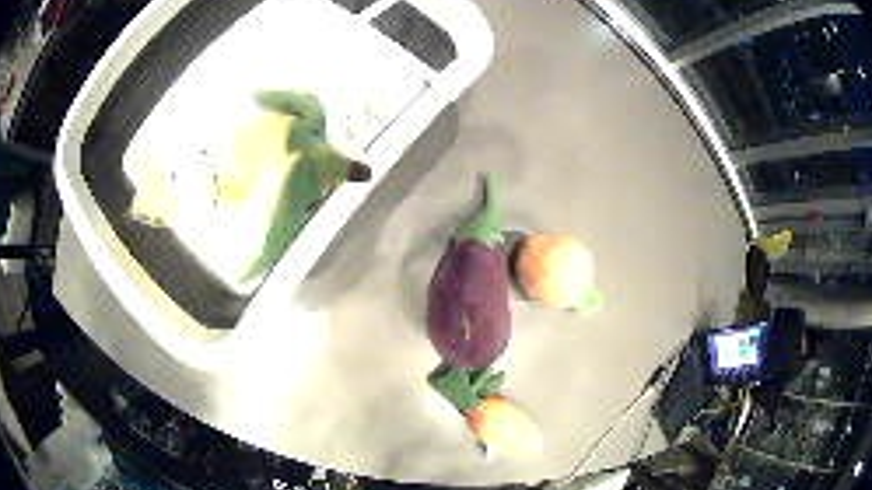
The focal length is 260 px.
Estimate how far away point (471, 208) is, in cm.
32.1
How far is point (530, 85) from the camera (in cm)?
35.1
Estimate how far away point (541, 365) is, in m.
0.35
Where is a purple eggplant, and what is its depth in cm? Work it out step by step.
Pixel: (471, 295)
Edge pixels: (436, 273), (506, 273)
Size in the image = 506 − 436 = 70 px
Real size ≈ 6.9 cm
Depth = focal length × real size / size in the image = 260 × 6.9 / 70 = 25.6 cm
